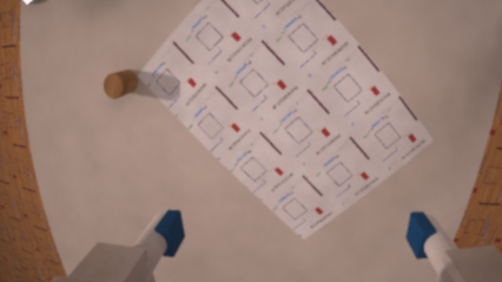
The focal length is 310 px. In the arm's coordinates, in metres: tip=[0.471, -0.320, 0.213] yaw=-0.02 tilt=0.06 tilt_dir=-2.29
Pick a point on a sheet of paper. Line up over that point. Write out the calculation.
Sheet of paper: pixel (284, 94)
Going straight down, the gripper lands at: (304, 109)
Error right in the picture ≈ -0.021 m
Error up in the picture ≈ 0.016 m
Picture right, in the arm's axes = (cos(yaw), sin(yaw)) = (cos(-0.02), sin(-0.02)) = (1.000, -0.020)
Picture up, in the arm's axes = (-sin(yaw), cos(yaw)) = (0.020, 1.000)
Move = error right × picture right + error up × picture up = -0.021 × (1.000, -0.020) + 0.016 × (0.020, 1.000) = (-0.021, 0.016) m
Goal = tip + move = (0.471, -0.320) + (-0.021, 0.016) = (0.450, -0.304) m
Distance to move = √((-0.021)² + 0.016²) = 0.026 m
Lined up already (within 0.02 m)? 0.026 ≥ 0.02, so no
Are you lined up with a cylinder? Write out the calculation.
Cylinder: pixel (120, 84)
Going straight down, the gripper lands at: (304, 109)
Error right in the picture ≈ -0.202 m
Error up in the picture ≈ 0.038 m
Picture right, in the arm's axes = (cos(yaw), sin(yaw)) = (cos(-0.02), sin(-0.02)) = (1.000, -0.020)
Picture up, in the arm's axes = (-sin(yaw), cos(yaw)) = (0.020, 1.000)
Move = error right × picture right + error up × picture up = -0.202 × (1.000, -0.020) + 0.038 × (0.020, 1.000) = (-0.201, 0.042) m
Goal = tip + move = (0.471, -0.320) + (-0.201, 0.042) = (0.270, -0.278) m
Distance to move = √((-0.201)² + 0.042²) = 0.205 m
Lined up (within 0.02 m)? 0.205 ≥ 0.02, so no
